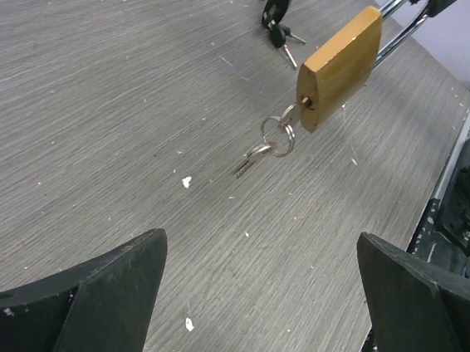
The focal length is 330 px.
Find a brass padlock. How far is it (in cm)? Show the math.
Position in the image: (340, 66)
Opposite edges: (300, 105), (381, 29)
Size in pixels = √((381 - 300)² + (105 - 29)²) = 111 px
True size ≈ 5.2 cm
Distance from the camera = focal length · true size / size in pixels = 330 · 5.2 / 111 = 15.5 cm
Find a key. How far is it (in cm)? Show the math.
Position in the image: (277, 36)
Opposite edges: (272, 25), (293, 67)
Size in pixels = √((293 - 272)² + (67 - 25)²) = 47 px
True size ≈ 5.1 cm
Distance from the camera = focal length · true size / size in pixels = 330 · 5.1 / 47 = 35.8 cm
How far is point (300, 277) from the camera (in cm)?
26.0
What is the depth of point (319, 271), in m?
0.27
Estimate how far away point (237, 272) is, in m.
0.24
